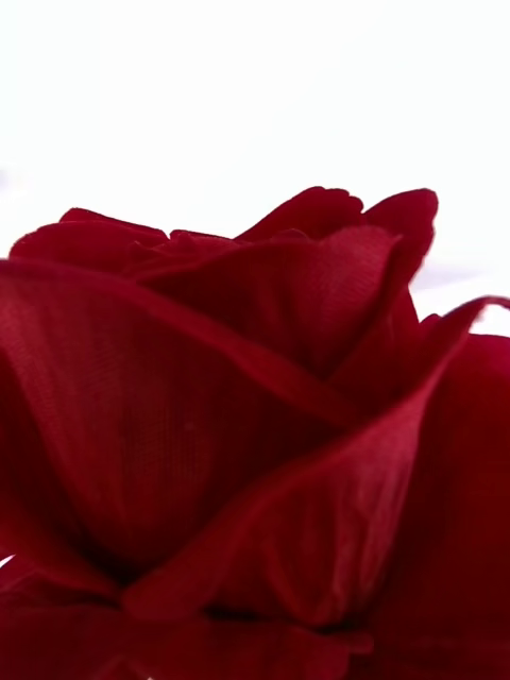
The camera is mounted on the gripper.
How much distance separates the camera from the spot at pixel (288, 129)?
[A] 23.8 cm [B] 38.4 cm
A

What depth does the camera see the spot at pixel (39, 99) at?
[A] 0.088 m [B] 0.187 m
B

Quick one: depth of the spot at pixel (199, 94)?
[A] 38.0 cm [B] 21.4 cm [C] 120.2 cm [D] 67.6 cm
B

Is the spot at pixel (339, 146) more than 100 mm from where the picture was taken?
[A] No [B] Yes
B

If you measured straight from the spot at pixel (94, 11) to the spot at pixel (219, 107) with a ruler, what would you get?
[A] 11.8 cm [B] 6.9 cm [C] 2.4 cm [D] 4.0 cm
B

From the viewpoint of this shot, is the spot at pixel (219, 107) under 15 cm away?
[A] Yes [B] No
B

